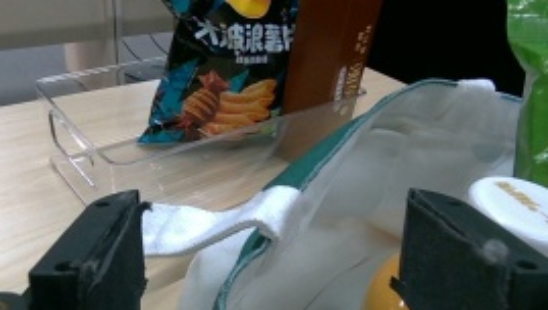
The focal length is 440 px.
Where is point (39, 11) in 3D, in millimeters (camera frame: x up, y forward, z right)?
(487, 1472, -795)

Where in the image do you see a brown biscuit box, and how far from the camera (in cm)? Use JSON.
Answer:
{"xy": [331, 35], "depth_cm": 37.4}

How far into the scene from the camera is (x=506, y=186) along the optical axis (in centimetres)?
12.7

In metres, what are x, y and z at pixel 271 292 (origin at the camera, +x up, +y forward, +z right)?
(-0.091, 0.288, -0.002)

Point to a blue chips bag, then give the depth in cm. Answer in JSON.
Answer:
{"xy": [229, 47], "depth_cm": 37.6}

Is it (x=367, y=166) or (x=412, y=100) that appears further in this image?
(x=367, y=166)

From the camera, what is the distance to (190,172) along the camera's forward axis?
413mm

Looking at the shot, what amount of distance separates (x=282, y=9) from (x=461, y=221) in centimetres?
34.6

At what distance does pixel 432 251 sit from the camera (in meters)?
0.082

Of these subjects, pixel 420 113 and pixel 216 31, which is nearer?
pixel 420 113

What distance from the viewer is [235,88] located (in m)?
0.394

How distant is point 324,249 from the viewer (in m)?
0.327

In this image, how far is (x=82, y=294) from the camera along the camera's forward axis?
64mm

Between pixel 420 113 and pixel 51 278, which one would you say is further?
pixel 420 113

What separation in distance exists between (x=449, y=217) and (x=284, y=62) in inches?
13.36

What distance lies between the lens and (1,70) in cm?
206.2

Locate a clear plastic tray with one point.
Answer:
(102, 147)

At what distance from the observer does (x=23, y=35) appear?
1.472m

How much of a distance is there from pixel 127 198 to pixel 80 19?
1694 millimetres

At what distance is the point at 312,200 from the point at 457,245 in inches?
4.07
